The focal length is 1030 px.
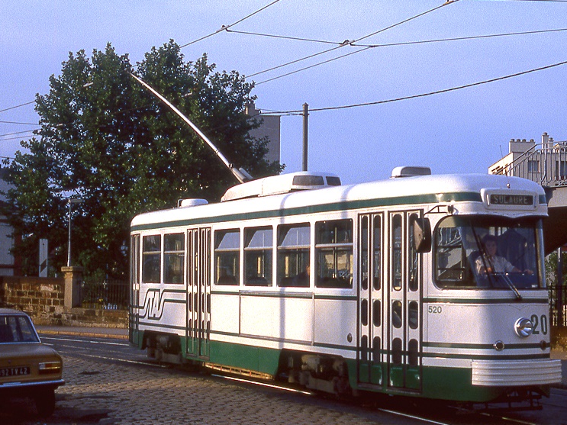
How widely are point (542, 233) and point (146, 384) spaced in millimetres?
7443

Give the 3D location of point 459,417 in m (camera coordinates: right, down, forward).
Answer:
(2.26, 2.63, 13.09)

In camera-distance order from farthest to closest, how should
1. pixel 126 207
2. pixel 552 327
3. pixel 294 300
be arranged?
pixel 126 207, pixel 552 327, pixel 294 300

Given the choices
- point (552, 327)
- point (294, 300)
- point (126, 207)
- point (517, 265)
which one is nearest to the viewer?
point (517, 265)

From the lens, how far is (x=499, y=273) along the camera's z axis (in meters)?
12.3

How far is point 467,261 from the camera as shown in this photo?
1233 cm

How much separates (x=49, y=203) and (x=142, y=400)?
30.8 m

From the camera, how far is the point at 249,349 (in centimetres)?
1639

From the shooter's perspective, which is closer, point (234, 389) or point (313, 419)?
point (313, 419)

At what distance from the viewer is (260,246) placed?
1619 centimetres

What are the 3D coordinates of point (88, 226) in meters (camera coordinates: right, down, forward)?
(-8.24, 0.62, 44.06)

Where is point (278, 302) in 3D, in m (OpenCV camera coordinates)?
(-0.08, 1.35, 15.49)

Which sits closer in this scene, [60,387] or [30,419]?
[30,419]

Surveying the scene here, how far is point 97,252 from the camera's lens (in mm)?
44076

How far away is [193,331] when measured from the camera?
60.1 ft

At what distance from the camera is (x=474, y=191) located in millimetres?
12473

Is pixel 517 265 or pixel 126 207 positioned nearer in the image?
pixel 517 265

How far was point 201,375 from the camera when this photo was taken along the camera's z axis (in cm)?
1906

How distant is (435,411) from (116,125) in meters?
32.2

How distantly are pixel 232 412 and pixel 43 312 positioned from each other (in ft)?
101

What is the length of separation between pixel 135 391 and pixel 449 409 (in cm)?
501

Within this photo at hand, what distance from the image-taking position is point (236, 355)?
16850 millimetres

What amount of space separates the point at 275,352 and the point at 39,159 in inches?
1203
